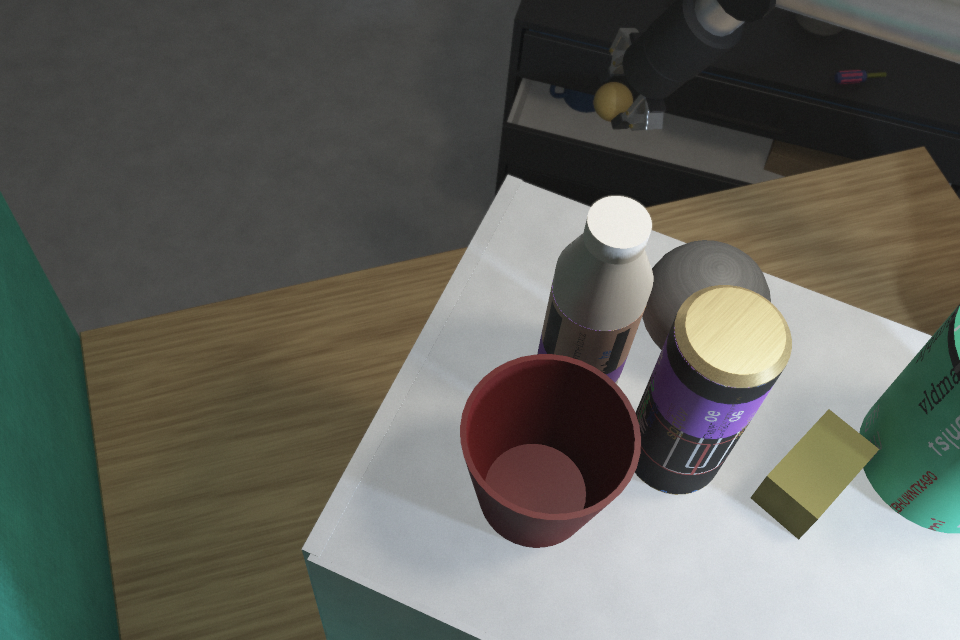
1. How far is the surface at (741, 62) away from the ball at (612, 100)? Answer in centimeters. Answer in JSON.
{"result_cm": 70.3}
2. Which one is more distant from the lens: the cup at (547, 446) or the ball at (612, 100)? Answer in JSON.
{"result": "ball"}
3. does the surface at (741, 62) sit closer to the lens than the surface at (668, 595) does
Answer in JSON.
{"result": false}
